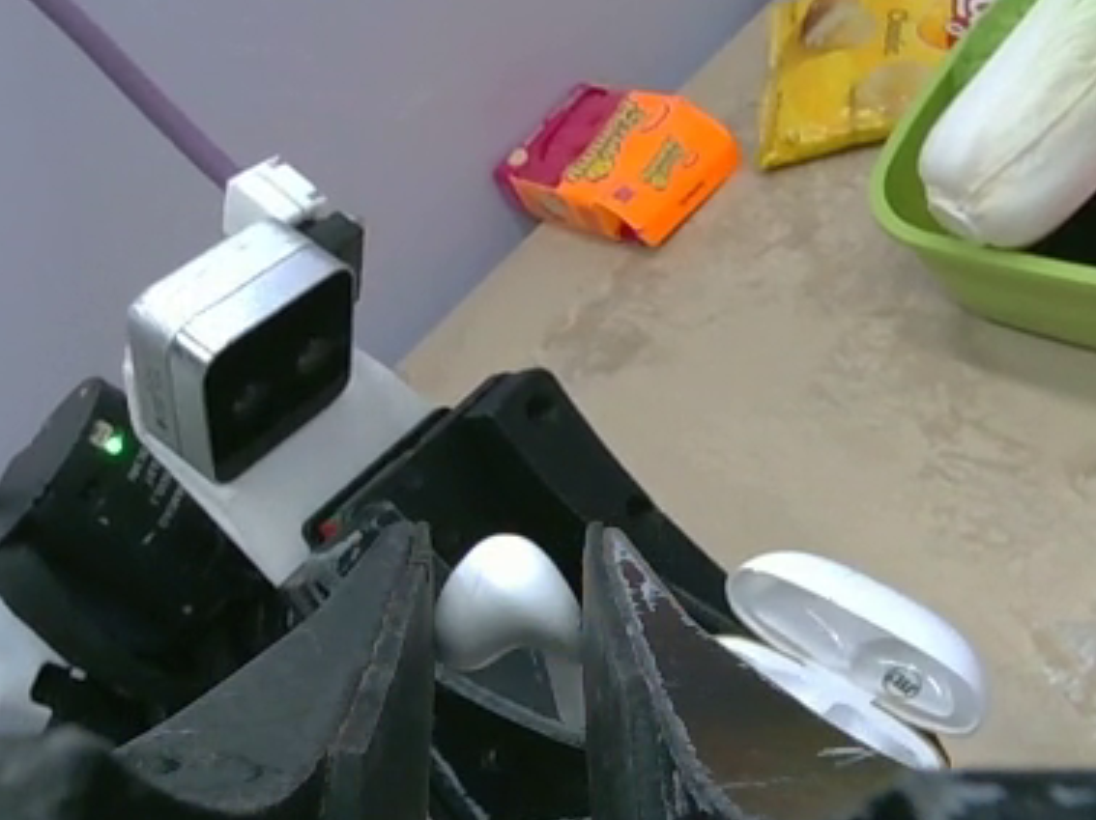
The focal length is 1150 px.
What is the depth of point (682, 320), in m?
0.705
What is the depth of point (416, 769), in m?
0.117
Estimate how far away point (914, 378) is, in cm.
58.6
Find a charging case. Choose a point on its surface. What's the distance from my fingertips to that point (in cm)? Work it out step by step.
Where the fingertips would meet: at (510, 551), depth ≈ 14.9 cm
Charging case: at (836, 641), depth ≈ 21.8 cm
Forward = object depth - fingertip depth = 21.8 - 14.9 = 6.9 cm
Right of the fingertips ≈ 6.2 cm
Down from the fingertips ≈ 2.6 cm
Straight-line distance = √(forward² + right² + down²) = √(6.9² + 6.2² + 2.6²) = 9.6 cm
